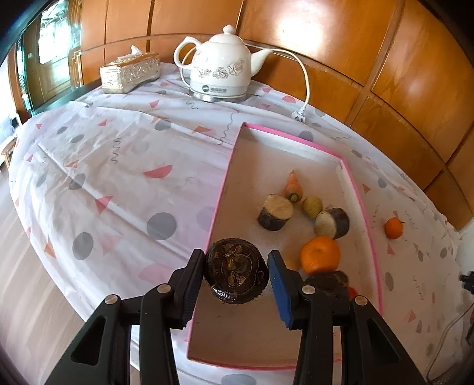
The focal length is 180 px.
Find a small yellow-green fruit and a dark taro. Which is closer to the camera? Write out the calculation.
Small yellow-green fruit: at (312, 206), depth ≈ 19.6 cm
Dark taro: at (327, 281), depth ≈ 12.5 cm
Comparison: 12.5 < 19.6
Answer: dark taro
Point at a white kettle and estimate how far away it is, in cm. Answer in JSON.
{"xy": [221, 65], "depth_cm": 29.8}
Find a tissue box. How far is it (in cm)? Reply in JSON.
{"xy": [130, 73], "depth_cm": 33.5}
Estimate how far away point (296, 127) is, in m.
0.30
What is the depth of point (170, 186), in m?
0.20
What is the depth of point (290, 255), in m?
0.17
